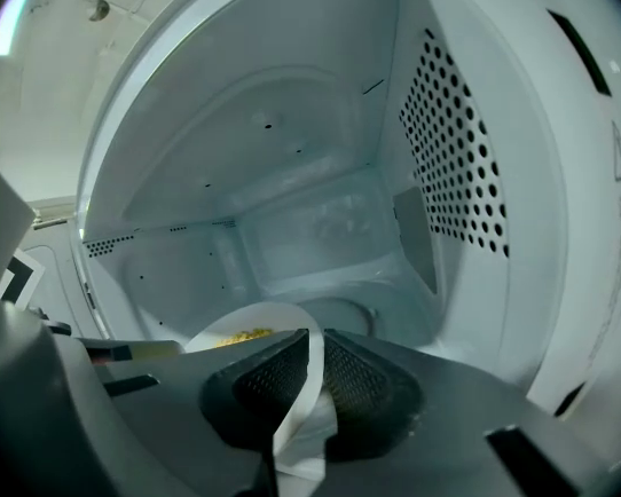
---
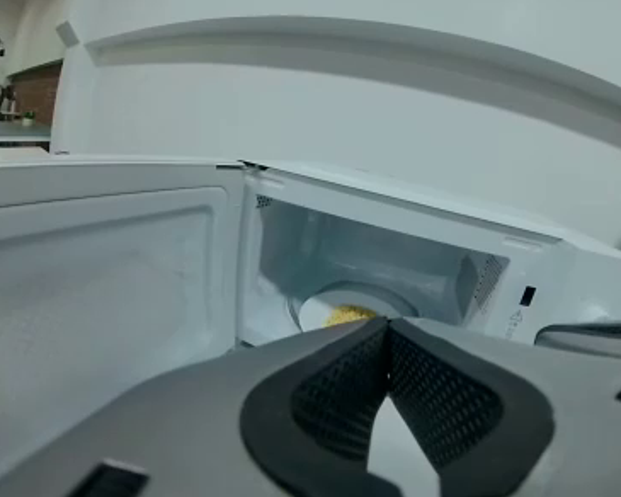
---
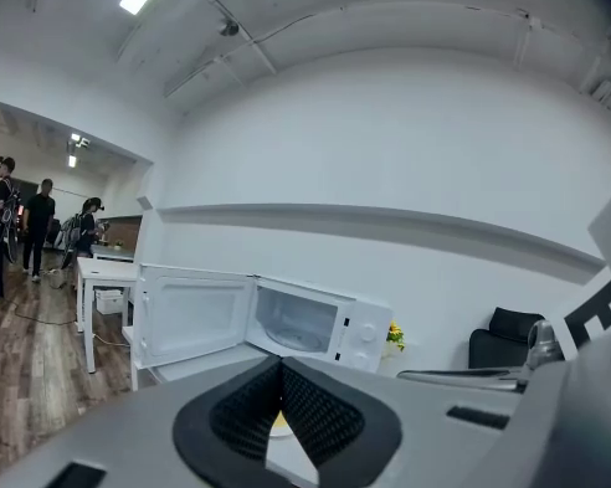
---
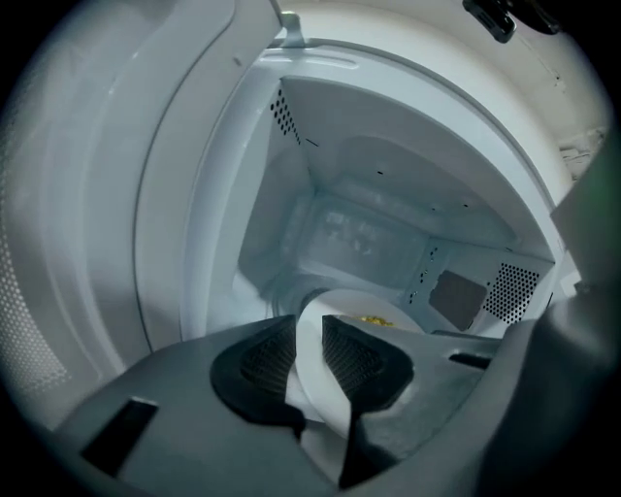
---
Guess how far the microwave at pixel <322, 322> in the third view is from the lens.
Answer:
76 cm
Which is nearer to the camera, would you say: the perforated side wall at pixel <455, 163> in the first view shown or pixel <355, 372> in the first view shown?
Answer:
The perforated side wall at pixel <455, 163> in the first view shown
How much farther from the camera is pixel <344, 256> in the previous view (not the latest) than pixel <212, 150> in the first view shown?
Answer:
113 cm
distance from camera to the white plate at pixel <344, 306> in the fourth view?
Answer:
13 cm
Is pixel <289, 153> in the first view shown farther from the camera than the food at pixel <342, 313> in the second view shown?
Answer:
No
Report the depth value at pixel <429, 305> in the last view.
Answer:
22 cm
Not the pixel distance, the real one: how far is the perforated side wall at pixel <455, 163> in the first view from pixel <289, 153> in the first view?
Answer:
17 cm
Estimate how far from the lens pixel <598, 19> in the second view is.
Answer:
27 cm
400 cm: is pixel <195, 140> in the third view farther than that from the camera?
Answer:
No
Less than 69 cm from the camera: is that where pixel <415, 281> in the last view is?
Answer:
Yes
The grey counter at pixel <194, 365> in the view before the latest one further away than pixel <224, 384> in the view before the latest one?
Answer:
Yes
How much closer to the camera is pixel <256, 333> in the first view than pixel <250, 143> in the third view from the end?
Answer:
97 cm
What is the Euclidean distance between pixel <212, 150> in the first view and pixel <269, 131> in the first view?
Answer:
5 cm
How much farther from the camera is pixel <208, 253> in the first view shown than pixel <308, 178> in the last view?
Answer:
7 cm
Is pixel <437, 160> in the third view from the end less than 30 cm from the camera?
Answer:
No
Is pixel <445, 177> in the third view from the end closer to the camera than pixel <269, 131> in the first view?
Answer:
No
